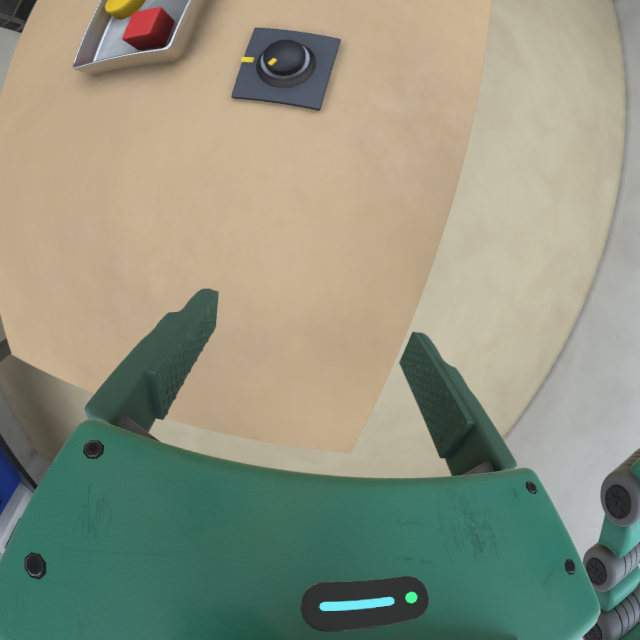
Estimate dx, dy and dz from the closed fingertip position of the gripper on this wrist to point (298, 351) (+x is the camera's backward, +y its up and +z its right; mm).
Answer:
(-261, -41, -29)

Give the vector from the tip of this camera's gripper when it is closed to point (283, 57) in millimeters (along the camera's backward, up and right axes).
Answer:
(-58, 289, -37)

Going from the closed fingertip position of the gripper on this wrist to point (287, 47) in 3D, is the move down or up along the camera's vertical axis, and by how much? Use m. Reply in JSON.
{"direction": "up", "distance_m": 0.302}

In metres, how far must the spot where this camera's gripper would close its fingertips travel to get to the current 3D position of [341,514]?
0.11

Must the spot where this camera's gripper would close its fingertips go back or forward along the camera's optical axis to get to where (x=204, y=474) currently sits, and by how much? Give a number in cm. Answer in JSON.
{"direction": "back", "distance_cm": 10.8}

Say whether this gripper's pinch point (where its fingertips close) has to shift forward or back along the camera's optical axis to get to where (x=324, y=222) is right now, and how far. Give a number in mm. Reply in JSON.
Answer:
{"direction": "forward", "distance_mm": 182}

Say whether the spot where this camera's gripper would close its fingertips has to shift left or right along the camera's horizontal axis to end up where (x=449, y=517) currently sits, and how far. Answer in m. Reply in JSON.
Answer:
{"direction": "right", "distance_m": 0.027}

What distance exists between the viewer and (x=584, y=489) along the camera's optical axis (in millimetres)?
884

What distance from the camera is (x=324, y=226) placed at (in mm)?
330

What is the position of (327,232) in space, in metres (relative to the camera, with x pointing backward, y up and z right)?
(-0.334, 0.108, 0.009)

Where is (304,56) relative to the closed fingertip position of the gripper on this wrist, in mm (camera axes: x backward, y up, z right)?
(-62, 294, -14)

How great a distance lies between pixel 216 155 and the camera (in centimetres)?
28.5

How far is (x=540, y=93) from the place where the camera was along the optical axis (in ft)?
2.43

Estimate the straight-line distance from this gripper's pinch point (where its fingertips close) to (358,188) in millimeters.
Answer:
238

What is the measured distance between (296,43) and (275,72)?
0.04 m

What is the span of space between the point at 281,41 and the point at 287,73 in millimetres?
43

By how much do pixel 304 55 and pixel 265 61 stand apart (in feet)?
0.14

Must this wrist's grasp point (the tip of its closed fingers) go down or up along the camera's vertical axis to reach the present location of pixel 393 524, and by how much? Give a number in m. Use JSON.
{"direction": "down", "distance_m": 0.029}

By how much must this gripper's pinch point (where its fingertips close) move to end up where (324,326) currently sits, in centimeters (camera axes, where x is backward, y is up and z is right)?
(-24.4, -0.4, 0.9)

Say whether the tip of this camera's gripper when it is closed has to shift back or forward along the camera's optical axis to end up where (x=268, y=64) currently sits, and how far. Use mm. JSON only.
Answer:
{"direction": "forward", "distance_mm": 64}
